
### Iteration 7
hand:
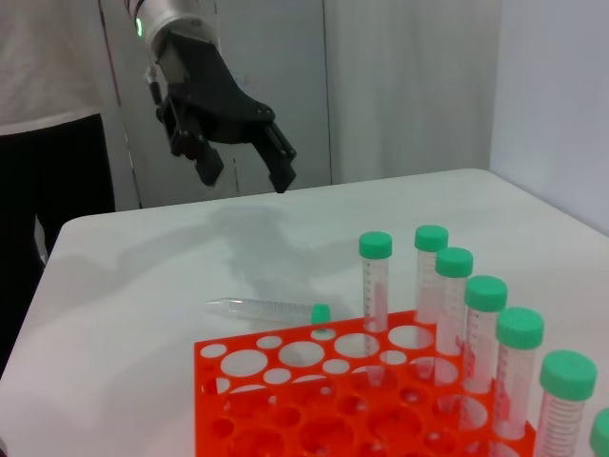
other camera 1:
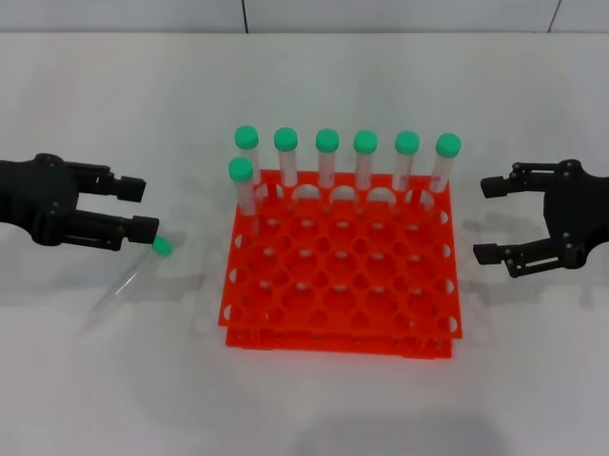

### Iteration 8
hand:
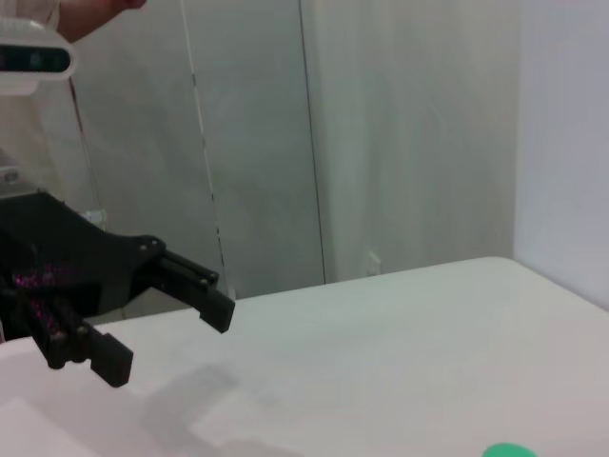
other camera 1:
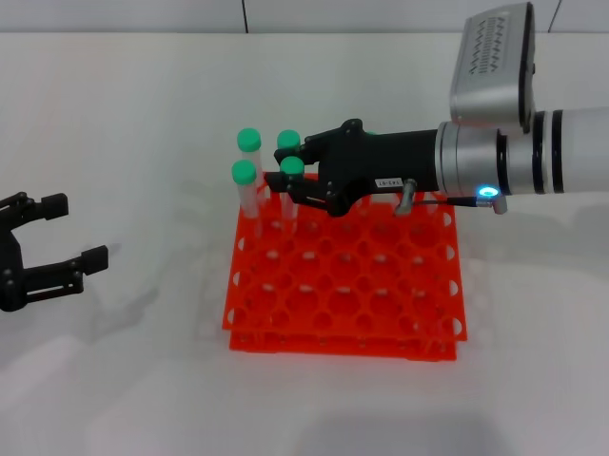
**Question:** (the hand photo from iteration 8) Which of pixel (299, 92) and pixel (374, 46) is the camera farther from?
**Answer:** pixel (299, 92)

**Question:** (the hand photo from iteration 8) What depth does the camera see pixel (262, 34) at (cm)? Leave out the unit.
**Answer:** 158.5

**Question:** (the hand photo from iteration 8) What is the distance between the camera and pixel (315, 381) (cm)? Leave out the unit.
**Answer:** 50.4

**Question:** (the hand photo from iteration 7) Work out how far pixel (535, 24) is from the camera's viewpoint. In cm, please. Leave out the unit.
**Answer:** 71.9

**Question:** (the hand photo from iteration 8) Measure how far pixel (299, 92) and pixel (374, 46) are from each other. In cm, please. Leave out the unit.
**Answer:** 41.4

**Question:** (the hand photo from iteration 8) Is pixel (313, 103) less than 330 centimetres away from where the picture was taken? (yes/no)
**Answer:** Yes

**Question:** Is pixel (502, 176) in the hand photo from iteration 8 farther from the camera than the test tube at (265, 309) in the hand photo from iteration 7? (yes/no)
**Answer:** Yes

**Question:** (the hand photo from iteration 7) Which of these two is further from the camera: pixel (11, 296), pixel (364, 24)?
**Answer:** pixel (364, 24)

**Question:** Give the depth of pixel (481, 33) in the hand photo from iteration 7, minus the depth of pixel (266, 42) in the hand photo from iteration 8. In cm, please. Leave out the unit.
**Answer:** -54.5

